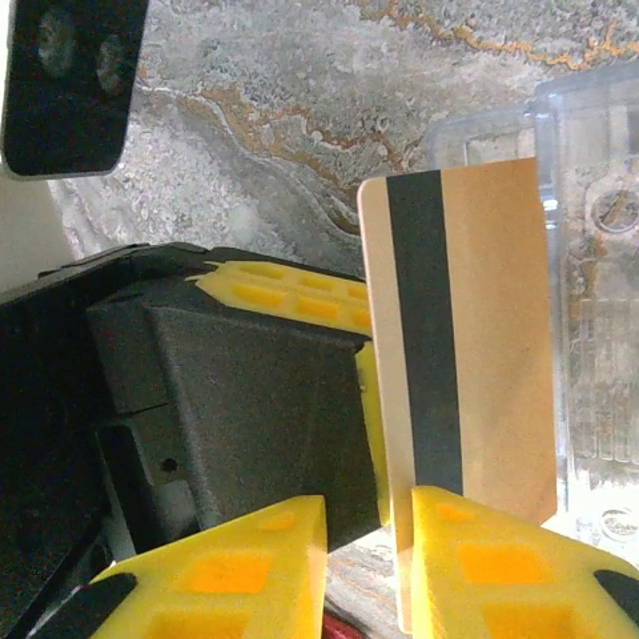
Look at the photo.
In the wrist camera image, does the gripper need to move up or down to point straight at the tan-yellow credit card? up
What is the forward (approach-axis) distance from the jaw tips to the tan-yellow credit card? 16 millimetres
Relative to the gripper, how far over to the left or right is the tan-yellow credit card? 15 millimetres right
